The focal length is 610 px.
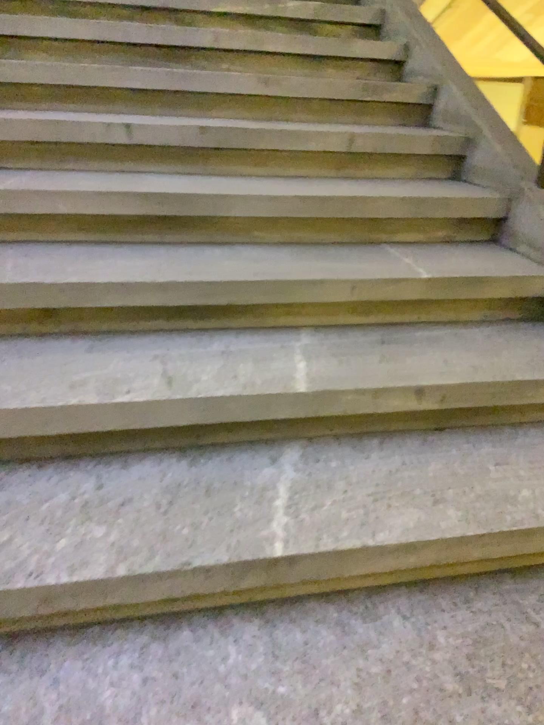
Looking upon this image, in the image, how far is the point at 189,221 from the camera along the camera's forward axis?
6.09ft

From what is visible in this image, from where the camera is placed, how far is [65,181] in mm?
1712

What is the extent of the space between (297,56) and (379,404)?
5.98ft

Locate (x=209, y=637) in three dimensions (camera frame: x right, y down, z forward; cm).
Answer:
(-11, 51, 109)

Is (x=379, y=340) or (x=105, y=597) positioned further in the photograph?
(x=379, y=340)

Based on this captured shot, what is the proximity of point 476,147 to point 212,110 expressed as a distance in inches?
37.3

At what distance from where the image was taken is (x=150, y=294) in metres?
1.50

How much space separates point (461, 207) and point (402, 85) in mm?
827

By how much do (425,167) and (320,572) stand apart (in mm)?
1608

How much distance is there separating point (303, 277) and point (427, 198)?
0.63 meters

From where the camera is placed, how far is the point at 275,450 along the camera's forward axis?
137cm

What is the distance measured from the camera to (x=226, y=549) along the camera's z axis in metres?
1.08

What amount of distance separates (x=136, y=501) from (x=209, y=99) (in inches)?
67.5

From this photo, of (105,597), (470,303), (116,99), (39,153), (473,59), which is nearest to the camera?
(105,597)

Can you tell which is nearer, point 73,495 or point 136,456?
point 73,495

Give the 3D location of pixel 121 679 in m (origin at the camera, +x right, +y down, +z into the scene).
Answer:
(-0.25, 0.54, 1.00)

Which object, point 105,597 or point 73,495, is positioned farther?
point 73,495

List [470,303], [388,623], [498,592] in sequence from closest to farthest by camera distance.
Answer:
1. [388,623]
2. [498,592]
3. [470,303]

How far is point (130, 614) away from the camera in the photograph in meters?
1.12

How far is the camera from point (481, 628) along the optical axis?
114cm

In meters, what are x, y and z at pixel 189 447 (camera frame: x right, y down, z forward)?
(-0.18, 0.21, 1.35)

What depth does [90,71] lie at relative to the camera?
225 centimetres

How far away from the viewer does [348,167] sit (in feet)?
7.10
